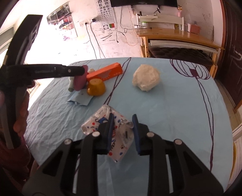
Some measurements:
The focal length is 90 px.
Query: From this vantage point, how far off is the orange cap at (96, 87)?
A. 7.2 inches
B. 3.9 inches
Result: A. 7.2 inches
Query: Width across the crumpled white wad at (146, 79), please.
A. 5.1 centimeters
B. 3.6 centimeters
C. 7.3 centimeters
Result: A. 5.1 centimeters
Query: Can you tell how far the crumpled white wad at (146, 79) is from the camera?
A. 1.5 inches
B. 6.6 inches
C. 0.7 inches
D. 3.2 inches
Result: B. 6.6 inches
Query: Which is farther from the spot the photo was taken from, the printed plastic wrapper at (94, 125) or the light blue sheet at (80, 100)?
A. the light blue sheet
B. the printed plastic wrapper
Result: A. the light blue sheet
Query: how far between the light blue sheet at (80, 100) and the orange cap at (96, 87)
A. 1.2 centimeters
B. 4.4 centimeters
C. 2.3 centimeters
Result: B. 4.4 centimeters
